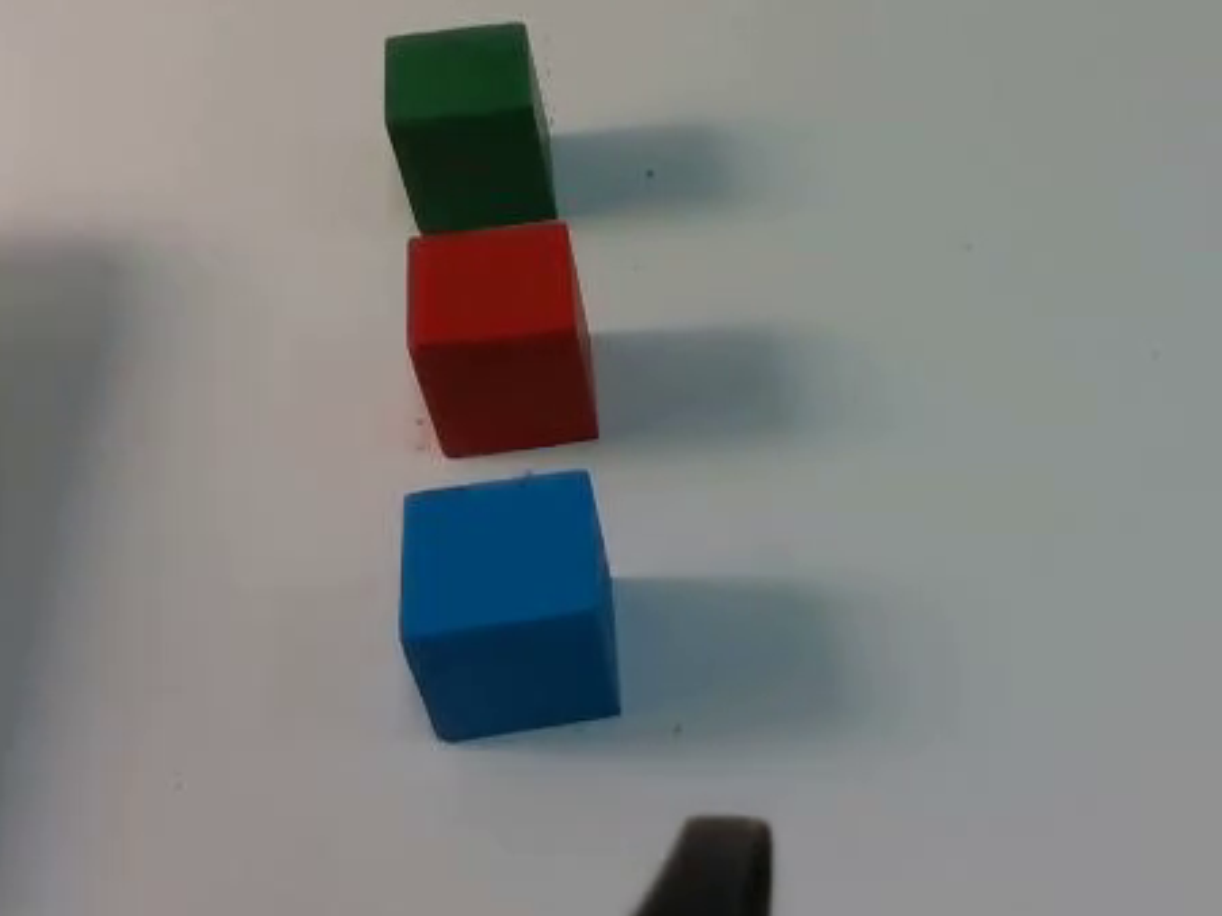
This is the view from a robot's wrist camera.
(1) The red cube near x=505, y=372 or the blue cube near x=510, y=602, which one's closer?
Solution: the blue cube
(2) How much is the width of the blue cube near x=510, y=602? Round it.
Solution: about 5 cm
